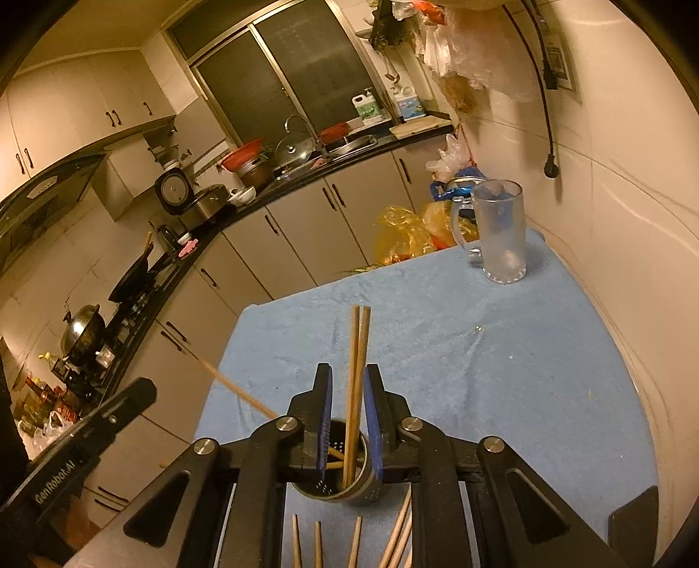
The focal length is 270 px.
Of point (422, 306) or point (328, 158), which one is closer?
point (422, 306)

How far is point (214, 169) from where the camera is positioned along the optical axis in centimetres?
168.7

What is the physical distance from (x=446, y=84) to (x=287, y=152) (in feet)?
4.279

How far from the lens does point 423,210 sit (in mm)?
856

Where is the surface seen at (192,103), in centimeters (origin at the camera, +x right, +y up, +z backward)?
(-111.2, 143.6, -131.3)

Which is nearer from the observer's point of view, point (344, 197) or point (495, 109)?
point (495, 109)

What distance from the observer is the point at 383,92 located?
130.2cm

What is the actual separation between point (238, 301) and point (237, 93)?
150.3 cm

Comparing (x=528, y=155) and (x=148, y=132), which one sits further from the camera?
(x=148, y=132)

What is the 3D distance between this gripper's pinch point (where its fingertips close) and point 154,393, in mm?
125

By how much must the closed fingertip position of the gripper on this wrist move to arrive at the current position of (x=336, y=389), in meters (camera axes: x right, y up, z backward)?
(-0.014, -0.094, -0.251)

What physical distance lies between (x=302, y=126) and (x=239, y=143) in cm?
50.7

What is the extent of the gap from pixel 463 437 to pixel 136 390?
311 mm

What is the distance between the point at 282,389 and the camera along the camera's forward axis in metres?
0.419

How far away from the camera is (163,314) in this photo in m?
0.985

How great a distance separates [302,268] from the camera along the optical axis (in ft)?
5.487

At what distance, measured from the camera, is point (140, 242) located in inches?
53.91

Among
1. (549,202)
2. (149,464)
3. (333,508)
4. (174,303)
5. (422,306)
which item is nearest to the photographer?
(333,508)

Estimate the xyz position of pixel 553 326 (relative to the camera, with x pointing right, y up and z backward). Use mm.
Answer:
(290, -36, -288)

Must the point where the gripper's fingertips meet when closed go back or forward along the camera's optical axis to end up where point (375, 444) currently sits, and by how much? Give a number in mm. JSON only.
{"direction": "back", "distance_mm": 49}

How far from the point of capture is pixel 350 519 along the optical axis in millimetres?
231

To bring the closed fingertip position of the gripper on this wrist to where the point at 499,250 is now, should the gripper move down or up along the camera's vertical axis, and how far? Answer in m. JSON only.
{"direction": "up", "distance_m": 0.113}

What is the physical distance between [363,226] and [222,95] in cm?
148.2

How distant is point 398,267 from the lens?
52.5cm

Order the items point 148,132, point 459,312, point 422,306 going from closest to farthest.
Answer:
point 459,312 < point 422,306 < point 148,132

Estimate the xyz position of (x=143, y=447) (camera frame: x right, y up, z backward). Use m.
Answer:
(-0.759, -0.551, -0.680)

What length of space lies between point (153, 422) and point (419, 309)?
1.047m
